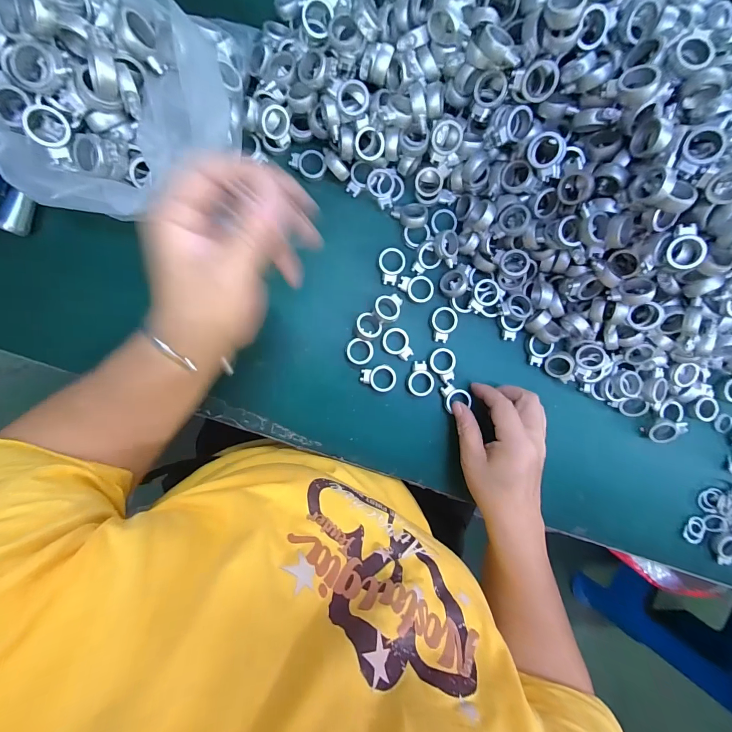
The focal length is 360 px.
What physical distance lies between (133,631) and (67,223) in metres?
0.364

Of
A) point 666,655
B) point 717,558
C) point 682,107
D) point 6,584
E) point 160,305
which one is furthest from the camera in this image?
point 666,655

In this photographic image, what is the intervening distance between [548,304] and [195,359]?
305mm

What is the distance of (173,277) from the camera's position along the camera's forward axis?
197mm

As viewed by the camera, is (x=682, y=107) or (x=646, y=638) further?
(x=646, y=638)

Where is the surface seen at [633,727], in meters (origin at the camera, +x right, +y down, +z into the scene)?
(0.834, 1.128, 1.119)

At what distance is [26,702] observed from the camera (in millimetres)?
108

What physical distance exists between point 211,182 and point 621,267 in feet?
1.109

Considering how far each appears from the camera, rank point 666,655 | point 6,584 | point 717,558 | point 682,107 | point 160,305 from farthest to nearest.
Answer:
point 666,655 → point 717,558 → point 682,107 → point 160,305 → point 6,584

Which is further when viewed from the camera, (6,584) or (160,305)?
(160,305)

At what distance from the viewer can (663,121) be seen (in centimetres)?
25.4

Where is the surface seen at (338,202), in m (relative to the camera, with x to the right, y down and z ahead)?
(-0.027, -0.156, 0.343)

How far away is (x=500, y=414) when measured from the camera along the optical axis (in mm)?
313

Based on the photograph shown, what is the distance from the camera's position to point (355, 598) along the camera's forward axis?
21.3 centimetres

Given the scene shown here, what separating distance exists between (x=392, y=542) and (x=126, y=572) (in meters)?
0.174

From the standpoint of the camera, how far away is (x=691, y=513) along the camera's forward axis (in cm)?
38.1

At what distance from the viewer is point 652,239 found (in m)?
0.285

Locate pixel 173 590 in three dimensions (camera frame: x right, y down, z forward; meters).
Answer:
(-0.081, 0.094, 0.150)

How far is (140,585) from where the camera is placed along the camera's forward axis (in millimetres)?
148

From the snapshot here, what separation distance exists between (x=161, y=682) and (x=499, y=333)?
0.346m

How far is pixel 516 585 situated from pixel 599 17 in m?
0.451

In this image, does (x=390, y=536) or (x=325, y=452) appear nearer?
(x=390, y=536)

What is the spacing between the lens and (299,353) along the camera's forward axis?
13.73 inches
